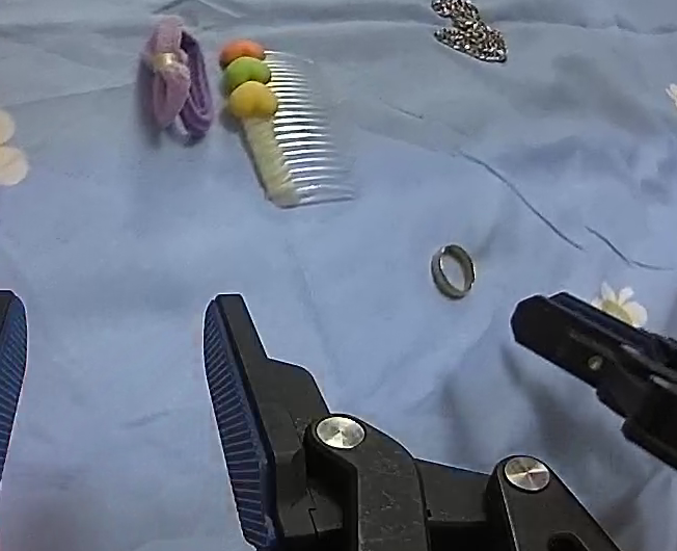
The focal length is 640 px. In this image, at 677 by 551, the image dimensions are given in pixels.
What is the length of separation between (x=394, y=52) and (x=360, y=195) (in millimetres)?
105

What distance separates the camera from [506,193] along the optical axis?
13.11 inches

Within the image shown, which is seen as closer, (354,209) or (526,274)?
(354,209)

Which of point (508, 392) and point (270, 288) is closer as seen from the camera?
point (270, 288)

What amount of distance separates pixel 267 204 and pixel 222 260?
34 mm

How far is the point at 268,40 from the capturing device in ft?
0.956

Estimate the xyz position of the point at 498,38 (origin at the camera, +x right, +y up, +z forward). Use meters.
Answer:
(0.115, 0.147, 0.401)

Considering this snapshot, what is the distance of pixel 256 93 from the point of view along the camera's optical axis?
255 mm

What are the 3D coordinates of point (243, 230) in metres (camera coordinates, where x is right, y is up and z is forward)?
(-0.036, 0.017, 0.242)

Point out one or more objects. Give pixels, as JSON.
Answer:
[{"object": "metal chain", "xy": [467, 25]}, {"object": "silver ring", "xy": [452, 267]}, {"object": "purple hair tie", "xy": [177, 77]}]

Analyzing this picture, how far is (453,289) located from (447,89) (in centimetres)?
12.3

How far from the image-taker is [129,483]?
0.602 ft

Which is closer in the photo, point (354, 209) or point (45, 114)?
point (45, 114)

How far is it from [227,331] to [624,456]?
10.53 inches

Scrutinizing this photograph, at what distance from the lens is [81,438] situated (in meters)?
0.181

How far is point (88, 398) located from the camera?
0.187 meters

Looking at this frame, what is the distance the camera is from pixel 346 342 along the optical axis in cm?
24.6

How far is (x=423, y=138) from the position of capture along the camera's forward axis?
31.8 centimetres
